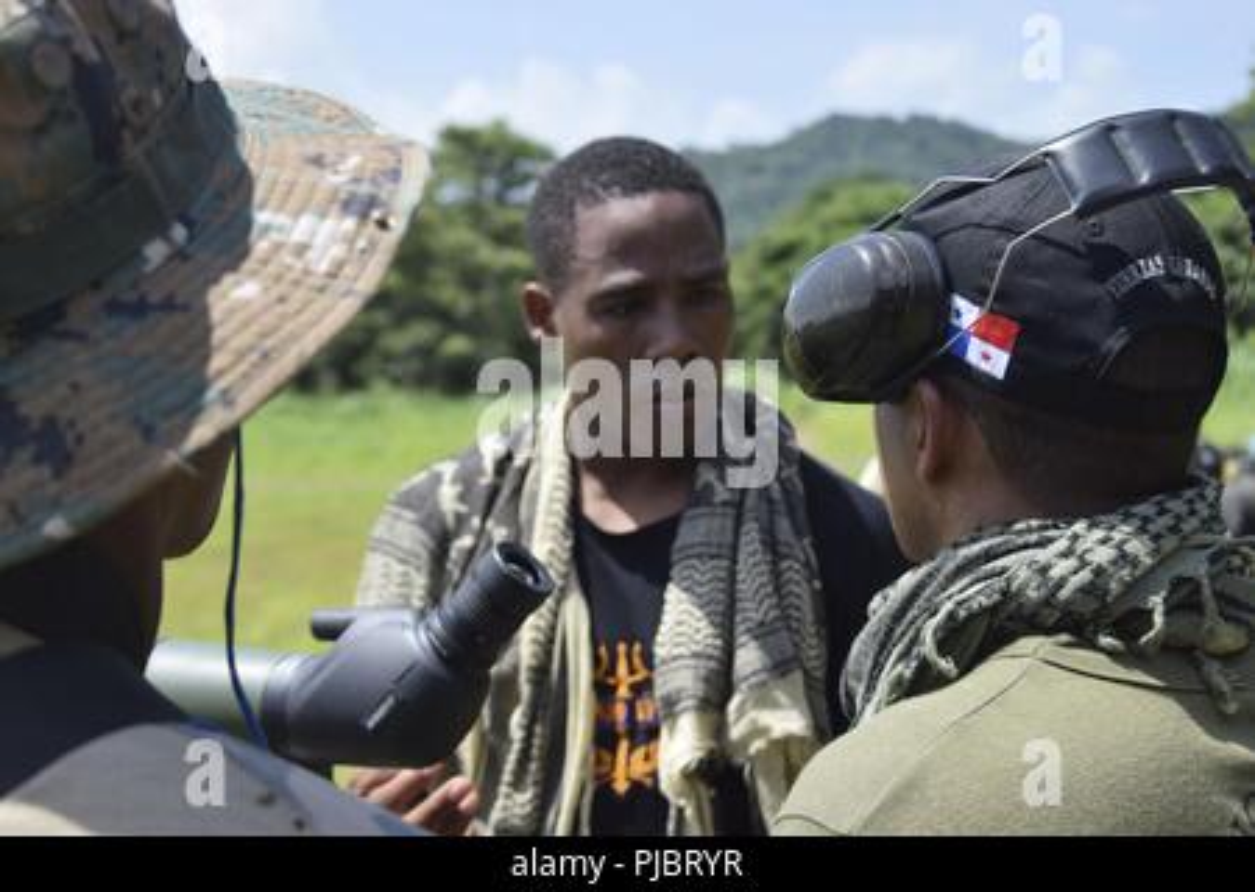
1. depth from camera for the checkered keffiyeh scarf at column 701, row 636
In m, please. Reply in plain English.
Looks like 1.6 m.
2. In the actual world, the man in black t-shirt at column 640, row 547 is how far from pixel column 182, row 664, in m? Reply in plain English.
Around 0.4 m, point to point.
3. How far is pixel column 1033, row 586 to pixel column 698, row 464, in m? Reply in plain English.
My estimate is 0.6 m.
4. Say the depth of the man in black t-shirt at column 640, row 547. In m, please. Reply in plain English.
The man in black t-shirt at column 640, row 547 sits about 1.7 m away.
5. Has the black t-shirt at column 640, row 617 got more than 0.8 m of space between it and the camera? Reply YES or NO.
YES
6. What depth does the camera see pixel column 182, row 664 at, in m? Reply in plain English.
It's roughly 1.7 m from the lens.
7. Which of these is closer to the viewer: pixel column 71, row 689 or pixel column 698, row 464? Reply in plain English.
Pixel column 71, row 689, I think.
